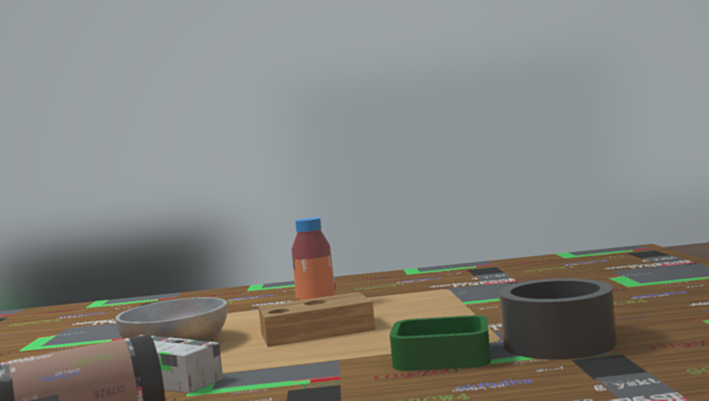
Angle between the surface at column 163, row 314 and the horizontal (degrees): 75 degrees
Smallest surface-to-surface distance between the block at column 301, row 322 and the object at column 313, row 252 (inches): 2.2 in
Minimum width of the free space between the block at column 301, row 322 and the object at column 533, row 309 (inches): 5.6 in
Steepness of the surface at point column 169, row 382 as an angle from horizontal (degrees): 90 degrees
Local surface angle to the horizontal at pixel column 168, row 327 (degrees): 86 degrees
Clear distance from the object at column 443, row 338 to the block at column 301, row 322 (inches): 3.4 in
